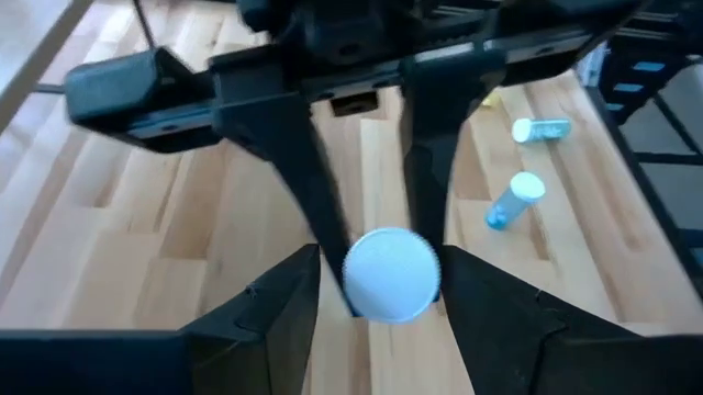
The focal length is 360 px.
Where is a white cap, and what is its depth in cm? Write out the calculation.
Position in the image: (391, 262)
Edges: (343, 275), (439, 275)
Apparent size = 439 - 343 = 96 px
Actual size ≈ 2.7 cm
Distance from the camera = focal length · actual size / apparent size = 360 · 2.7 / 96 = 10.1 cm
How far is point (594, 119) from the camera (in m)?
0.454
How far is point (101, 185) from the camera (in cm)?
31.2
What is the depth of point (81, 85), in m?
0.111
